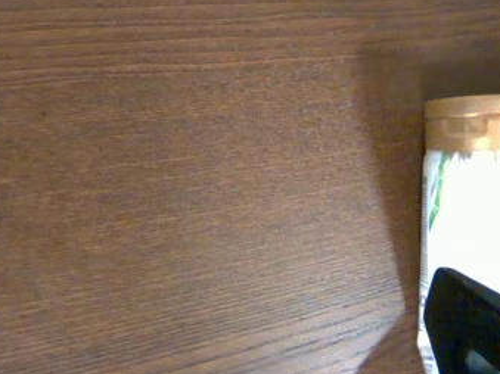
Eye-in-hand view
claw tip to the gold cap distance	20.4cm
